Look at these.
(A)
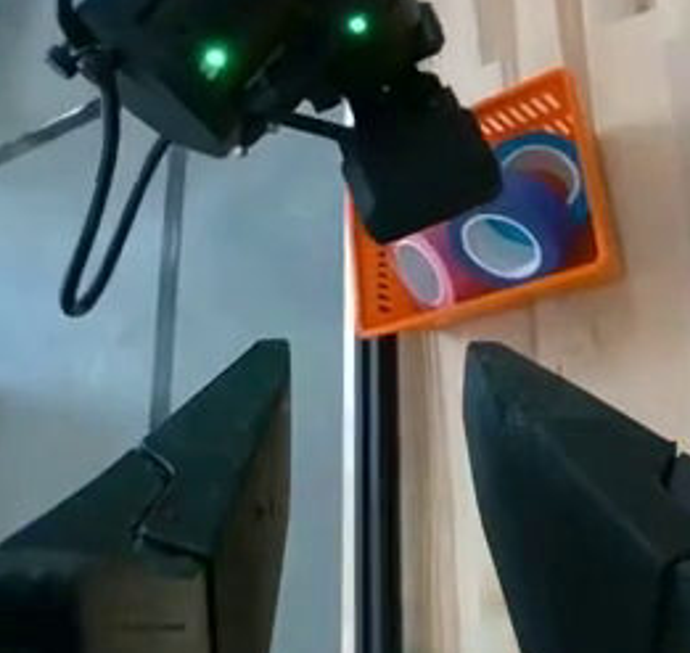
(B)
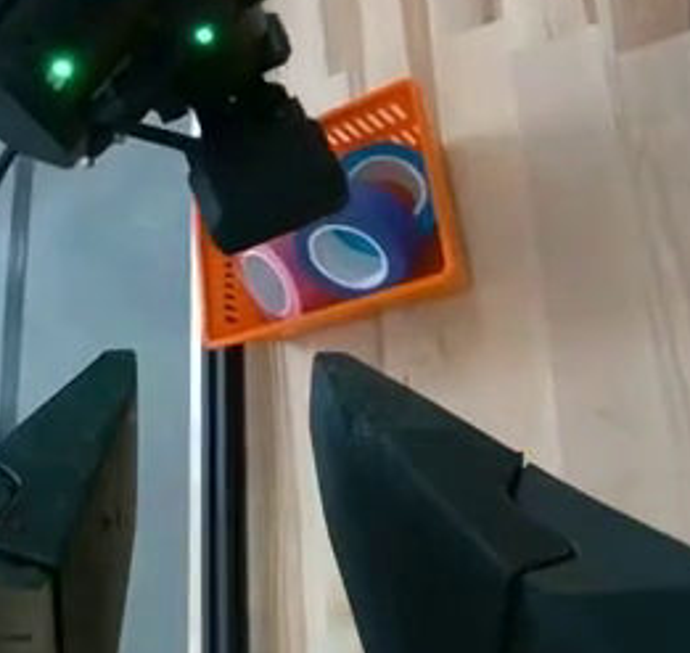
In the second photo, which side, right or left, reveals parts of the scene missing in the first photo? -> right
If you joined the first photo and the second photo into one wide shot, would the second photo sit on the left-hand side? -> no
